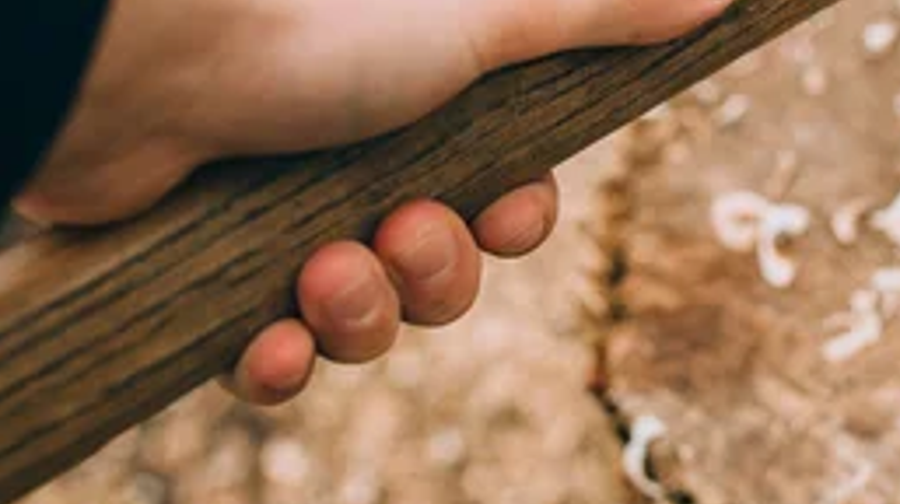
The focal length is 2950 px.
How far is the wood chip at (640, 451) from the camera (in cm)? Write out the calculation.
Endpoints: (649, 414), (645, 495)
True size ≈ 1.9 cm
Size in the image = √((649 - 645)² + (495 - 414)²) = 81 px
Distance = focal length · true size / size in the image = 2950 · 1.9 / 81 = 69.2 cm
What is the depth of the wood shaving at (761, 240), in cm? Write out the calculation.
Endpoints: (710, 202), (806, 230)
True size ≈ 2.5 cm
Size in the image = √((806 - 710)² + (230 - 202)²) = 100 px
Distance = focal length · true size / size in the image = 2950 · 2.5 / 100 = 73.8 cm
